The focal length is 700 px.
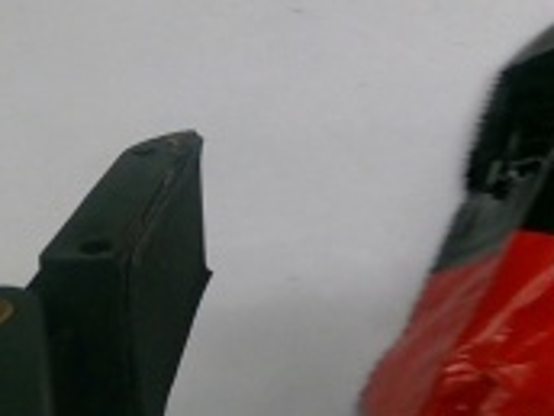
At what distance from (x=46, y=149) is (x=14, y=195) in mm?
16

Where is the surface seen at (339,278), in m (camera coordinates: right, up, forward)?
(0.016, -0.017, 0.171)

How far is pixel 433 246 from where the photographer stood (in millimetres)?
177

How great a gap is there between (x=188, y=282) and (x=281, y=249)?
0.288ft

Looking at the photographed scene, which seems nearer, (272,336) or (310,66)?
(272,336)

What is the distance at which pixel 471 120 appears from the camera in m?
0.202

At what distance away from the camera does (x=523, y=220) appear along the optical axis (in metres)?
0.143

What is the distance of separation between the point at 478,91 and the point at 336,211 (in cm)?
6.4

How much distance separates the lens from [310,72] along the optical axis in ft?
0.698

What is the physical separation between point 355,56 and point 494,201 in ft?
0.241

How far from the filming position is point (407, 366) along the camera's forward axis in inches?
5.50

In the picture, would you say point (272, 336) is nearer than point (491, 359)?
No

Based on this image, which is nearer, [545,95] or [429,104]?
[545,95]

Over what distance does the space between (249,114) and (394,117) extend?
0.042m

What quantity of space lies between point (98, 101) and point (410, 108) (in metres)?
0.092

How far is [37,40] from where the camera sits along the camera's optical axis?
221 millimetres

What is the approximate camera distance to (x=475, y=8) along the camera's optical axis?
23.2cm

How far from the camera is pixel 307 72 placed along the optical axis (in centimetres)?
21.3

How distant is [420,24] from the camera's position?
0.226 metres

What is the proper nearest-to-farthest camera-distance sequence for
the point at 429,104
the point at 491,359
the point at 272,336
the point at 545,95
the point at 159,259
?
the point at 159,259, the point at 491,359, the point at 272,336, the point at 545,95, the point at 429,104

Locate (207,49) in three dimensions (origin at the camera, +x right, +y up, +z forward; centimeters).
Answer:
(-2.2, 5.0, 21.9)

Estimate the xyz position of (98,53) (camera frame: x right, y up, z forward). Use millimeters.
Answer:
(-55, 48, 217)

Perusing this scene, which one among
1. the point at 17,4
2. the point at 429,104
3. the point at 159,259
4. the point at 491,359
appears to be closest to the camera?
the point at 159,259
